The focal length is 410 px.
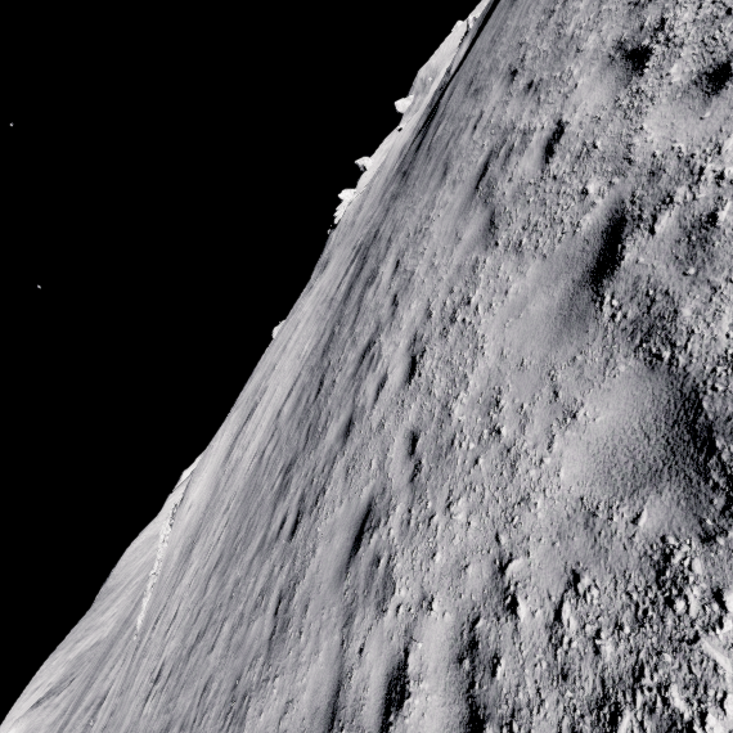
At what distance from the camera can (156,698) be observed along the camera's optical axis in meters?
13.8

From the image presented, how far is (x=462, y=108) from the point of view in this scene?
1044 cm

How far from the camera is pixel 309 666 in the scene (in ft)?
16.3

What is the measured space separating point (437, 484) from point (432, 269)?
4.04m

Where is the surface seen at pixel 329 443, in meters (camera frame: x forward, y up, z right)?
(8.17, -1.50, -0.72)

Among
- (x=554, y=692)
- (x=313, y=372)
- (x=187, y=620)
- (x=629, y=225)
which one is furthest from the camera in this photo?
(x=187, y=620)

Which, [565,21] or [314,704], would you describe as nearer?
[314,704]

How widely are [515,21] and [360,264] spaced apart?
801 centimetres

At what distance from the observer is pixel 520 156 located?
5.55m

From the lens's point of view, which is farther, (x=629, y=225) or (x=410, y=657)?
(x=410, y=657)

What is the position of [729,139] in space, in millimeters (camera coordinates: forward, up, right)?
(2619, 1473, 2356)

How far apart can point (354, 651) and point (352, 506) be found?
1833 millimetres

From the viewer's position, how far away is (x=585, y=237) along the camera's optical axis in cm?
356

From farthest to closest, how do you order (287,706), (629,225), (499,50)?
(499,50)
(287,706)
(629,225)

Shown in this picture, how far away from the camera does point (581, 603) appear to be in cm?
230

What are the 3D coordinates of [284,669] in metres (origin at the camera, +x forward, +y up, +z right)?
(5.57, -4.02, -1.08)

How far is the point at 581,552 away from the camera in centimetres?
243

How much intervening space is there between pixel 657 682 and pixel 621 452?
110 centimetres

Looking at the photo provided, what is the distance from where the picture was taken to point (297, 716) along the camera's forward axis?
15.4 ft

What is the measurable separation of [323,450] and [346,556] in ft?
10.5

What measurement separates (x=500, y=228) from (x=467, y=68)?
420 inches

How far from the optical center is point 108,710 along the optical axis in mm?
28259

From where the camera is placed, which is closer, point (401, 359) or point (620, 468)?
point (620, 468)
